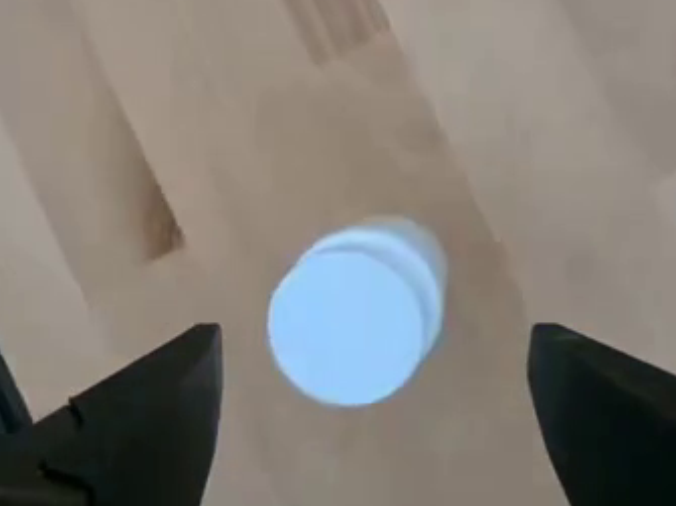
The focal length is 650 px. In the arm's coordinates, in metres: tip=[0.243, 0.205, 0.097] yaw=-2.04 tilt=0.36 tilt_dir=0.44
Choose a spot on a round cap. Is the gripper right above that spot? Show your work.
Round cap: at (344, 317)
Where the gripper would land: (400, 305)
Offset right in the picture ≈ -0.012 m
Offset up in the picture ≈ -0.003 m
Picture right, in the arm's axes = (cos(yaw), sin(yaw)) = (cos(-2.04), sin(-2.04)) = (-0.452, -0.892)
Picture up, in the arm's axes = (-sin(yaw), cos(yaw)) = (0.892, -0.452)
Move = offset right × picture right + offset up × picture up = -0.012 × (-0.452, -0.892) + (-0.003) × (0.892, -0.452) = (0.003, 0.012) m
Target = tip + move = (0.243, 0.205) + (0.003, 0.012) = (0.246, 0.217) m
Length of the move = √(0.003² + 0.012²) = 0.012 m
Lined up (within 0.02 m)? 0.012 < 0.02, so yes
